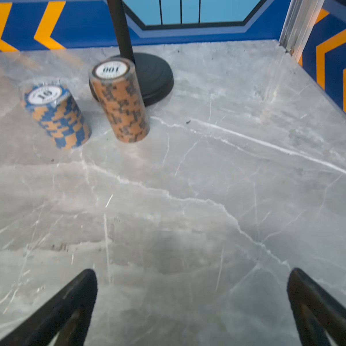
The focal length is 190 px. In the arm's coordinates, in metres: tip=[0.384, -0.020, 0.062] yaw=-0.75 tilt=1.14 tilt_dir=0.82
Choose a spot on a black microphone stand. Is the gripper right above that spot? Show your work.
Black microphone stand: at (149, 78)
Where the gripper would land: (189, 294)
Error right in the picture: about -0.051 m
Error up in the picture: about 0.225 m
Picture right, in the arm's axes = (cos(yaw), sin(yaw)) = (cos(-0.75), sin(-0.75)) = (0.732, -0.682)
Picture up, in the arm's axes = (-sin(yaw), cos(yaw)) = (0.682, 0.732)
Move = error right * picture right + error up * picture up = -0.051 * (0.732, -0.682) + 0.225 * (0.682, 0.732) = (0.116, 0.199) m
Goal = tip + move = (0.384, -0.020) + (0.116, 0.199) = (0.500, 0.179) m
Length of the move = sqrt(0.116^2 + 0.199^2) = 0.230 m
Lined up (within 0.02 m)? 0.230 >= 0.02, so no
